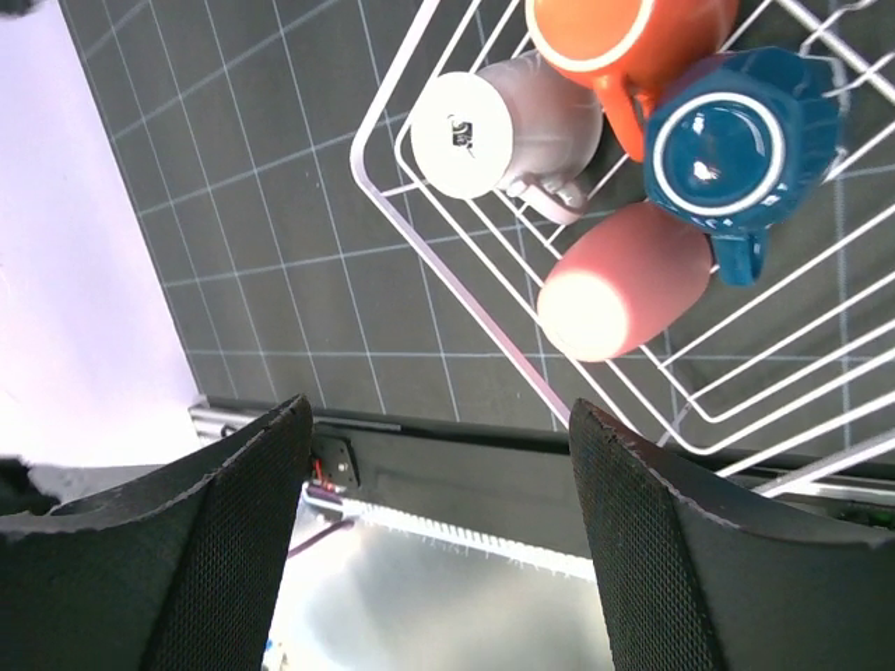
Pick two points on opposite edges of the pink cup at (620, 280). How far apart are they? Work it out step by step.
Actual size ≈ 6.6 cm
Opposite edges: (583, 236), (662, 329)
Size in pixels = √((662 - 583)² + (329 - 236)²) = 122 px
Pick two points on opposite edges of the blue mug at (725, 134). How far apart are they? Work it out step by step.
Actual size ≈ 6.9 cm
Opposite edges: (664, 94), (810, 190)
Size in pixels = √((810 - 664)² + (190 - 94)²) = 175 px
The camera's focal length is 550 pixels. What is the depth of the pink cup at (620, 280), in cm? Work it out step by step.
Distance = focal length · actual size / size in pixels = 550 · 6.6 / 122 = 29.8 cm
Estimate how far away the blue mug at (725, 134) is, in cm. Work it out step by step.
Distance = focal length · actual size / size in pixels = 550 · 6.9 / 175 = 21.7 cm
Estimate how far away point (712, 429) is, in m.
0.392
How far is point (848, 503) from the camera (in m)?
0.349
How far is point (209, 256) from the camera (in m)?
0.724
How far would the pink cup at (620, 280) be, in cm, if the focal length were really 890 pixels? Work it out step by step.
Distance = focal length · actual size / size in pixels = 890 · 6.6 / 122 = 48.1 cm
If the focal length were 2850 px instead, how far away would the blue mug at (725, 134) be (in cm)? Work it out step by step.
Distance = focal length · actual size / size in pixels = 2850 · 6.9 / 175 = 112.4 cm
